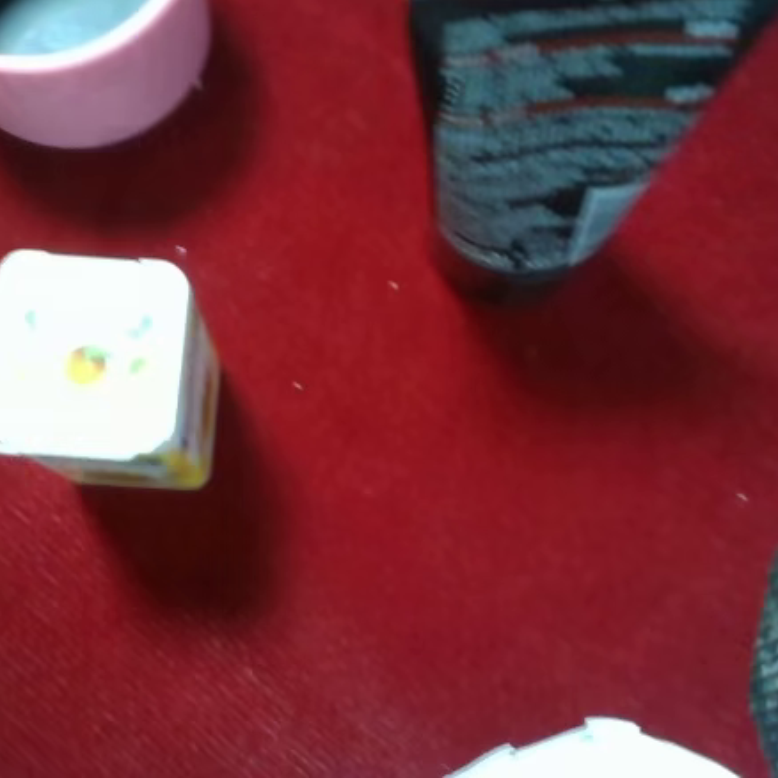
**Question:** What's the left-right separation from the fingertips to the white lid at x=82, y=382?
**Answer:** 1.9 inches to the left

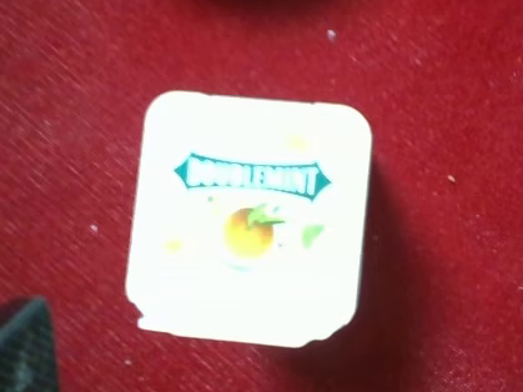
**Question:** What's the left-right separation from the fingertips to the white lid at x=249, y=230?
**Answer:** 0.6 inches to the left

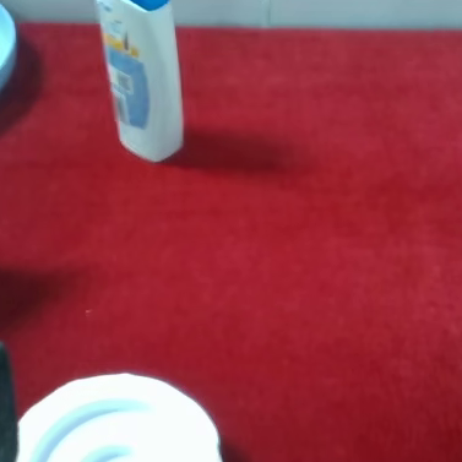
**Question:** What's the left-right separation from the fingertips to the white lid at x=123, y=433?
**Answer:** 2.9 inches to the left

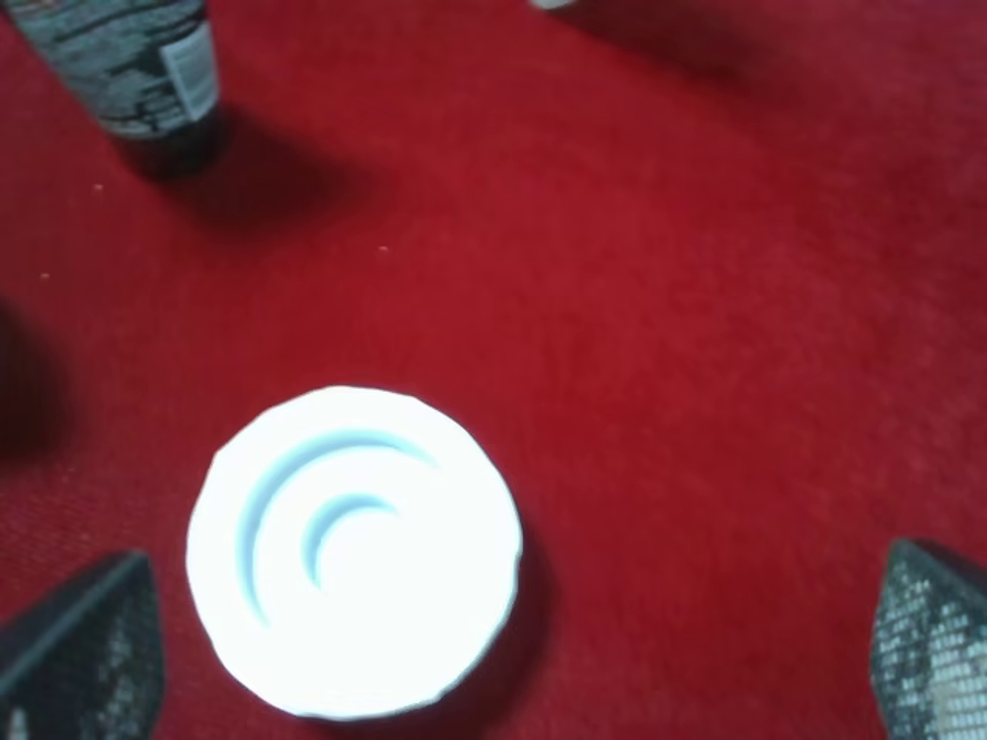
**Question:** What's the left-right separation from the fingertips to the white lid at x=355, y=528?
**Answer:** 1.8 inches to the left

